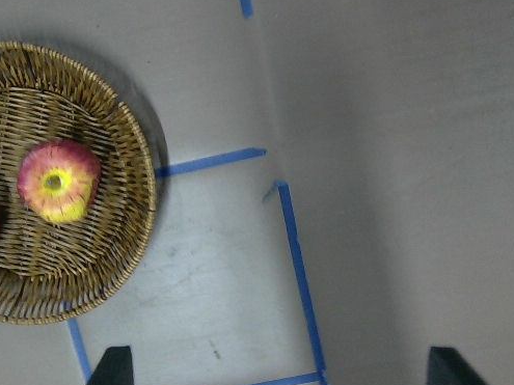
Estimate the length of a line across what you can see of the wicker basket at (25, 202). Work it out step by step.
True size ≈ 25.6 cm
Opposite edges: (25, 44), (25, 323)
Size in the image = 323 - 44 = 279 px
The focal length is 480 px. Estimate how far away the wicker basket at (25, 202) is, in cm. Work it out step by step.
Distance = focal length * true size / size in the image = 480 * 25.6 / 279 = 44.0 cm
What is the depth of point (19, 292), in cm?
47.1
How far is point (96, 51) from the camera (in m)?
0.445
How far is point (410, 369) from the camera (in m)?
0.491
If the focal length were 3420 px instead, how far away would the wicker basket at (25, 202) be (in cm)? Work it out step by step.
Distance = focal length * true size / size in the image = 3420 * 25.6 / 279 = 313.8 cm
